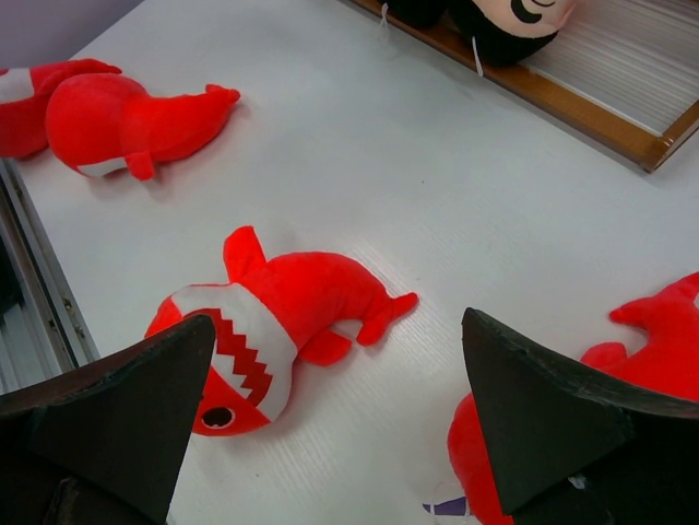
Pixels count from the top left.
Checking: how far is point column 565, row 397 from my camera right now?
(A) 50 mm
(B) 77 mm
B
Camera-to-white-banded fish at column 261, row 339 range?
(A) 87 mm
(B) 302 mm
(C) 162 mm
B
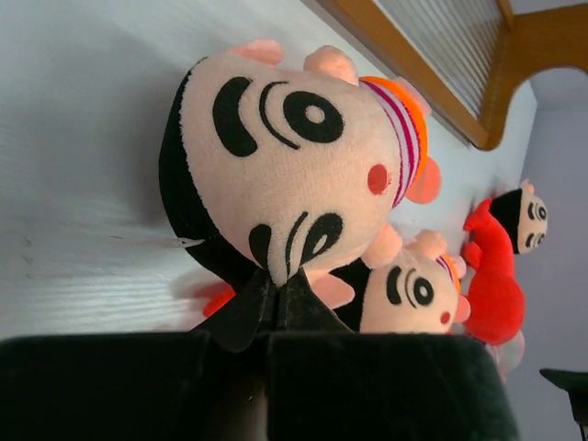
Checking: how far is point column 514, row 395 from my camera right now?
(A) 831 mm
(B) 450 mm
A
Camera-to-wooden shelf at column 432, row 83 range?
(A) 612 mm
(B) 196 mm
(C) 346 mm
C
